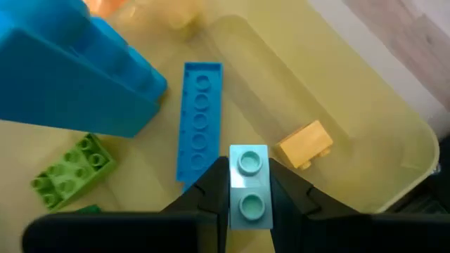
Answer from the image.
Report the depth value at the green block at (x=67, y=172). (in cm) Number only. 17.9
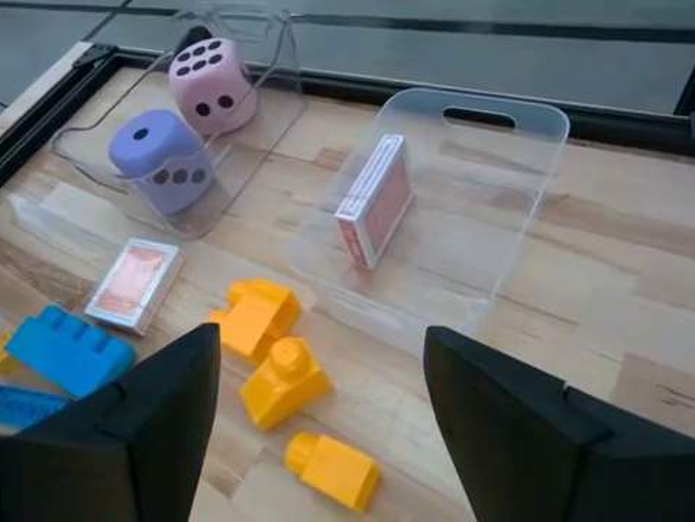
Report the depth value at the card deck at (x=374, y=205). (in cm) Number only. 36.9
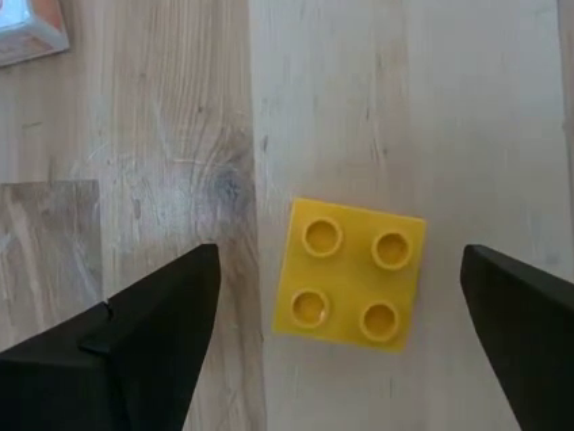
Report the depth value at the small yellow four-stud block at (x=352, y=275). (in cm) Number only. 10.1
